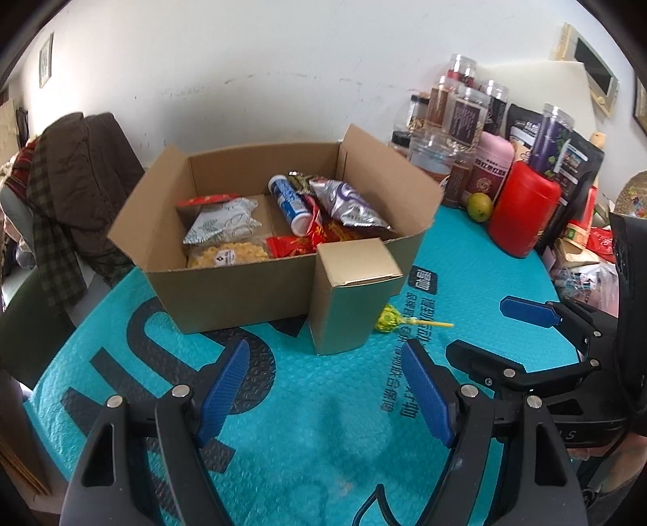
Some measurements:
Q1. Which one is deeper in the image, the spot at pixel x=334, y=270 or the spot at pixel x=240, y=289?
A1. the spot at pixel x=240, y=289

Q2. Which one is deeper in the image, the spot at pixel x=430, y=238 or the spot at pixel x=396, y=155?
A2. the spot at pixel x=430, y=238

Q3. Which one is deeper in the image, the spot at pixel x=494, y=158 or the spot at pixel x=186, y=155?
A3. the spot at pixel x=494, y=158

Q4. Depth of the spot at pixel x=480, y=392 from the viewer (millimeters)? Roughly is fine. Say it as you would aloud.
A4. sixty-eight millimetres

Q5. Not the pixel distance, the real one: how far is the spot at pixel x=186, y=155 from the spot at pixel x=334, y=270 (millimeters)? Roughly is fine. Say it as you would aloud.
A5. two hundred ninety-five millimetres

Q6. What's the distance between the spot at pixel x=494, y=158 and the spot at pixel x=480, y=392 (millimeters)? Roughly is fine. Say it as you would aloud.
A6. four hundred fifty-three millimetres

